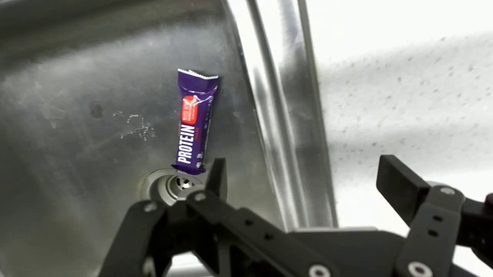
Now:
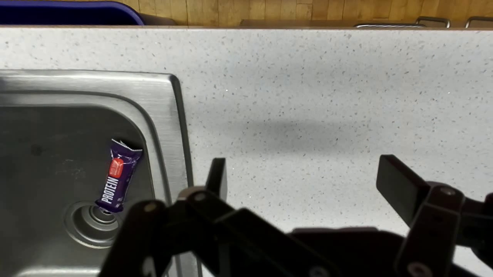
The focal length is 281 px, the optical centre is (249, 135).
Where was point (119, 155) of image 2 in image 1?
[190, 91]
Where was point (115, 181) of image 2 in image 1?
[191, 129]
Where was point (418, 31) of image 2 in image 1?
out of view
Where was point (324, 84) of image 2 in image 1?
out of view
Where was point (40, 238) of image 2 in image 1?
[118, 226]
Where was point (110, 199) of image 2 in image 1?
[188, 157]
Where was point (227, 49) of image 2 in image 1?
out of view
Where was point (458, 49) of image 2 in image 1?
out of view
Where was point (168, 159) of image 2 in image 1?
[271, 19]
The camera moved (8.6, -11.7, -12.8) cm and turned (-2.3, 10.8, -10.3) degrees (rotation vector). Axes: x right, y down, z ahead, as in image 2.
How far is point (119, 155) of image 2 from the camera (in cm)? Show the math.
In image 1: (190, 91)
Lens distortion: small
Without the rotation = (190, 91) rotated by (2.3, -10.8, 10.3) degrees = (142, 61)
Shift in y = 61 - 155 = -94 px
Pixels from centre = 61 - 135 = -74 px
Depth = (focal length * move down - pixels from centre * move ahead) / shift = (281 * (-11.7) - (-74) * (-12.8)) / (-94) = (-3287.7 - 947.2) / (-94) = -4234.9 / (-94) = 45.1 cm
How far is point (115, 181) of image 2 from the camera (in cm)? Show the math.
In image 1: (191, 129)
Lens distortion: small
Without the rotation = (191, 129) rotated by (2.3, -10.8, 10.3) degrees = (136, 101)
Shift in y = 101 - 181 = -80 px
Pixels from centre = 101 - 135 = -34 px
Depth = (focal length * move down - pixels from centre * move ahead) / shift = (281 * (-11.7) - (-34) * (-12.8)) / (-80) = (-3287.7 - 435.2) / (-80) = -3722.9 / (-80) = 46.5 cm
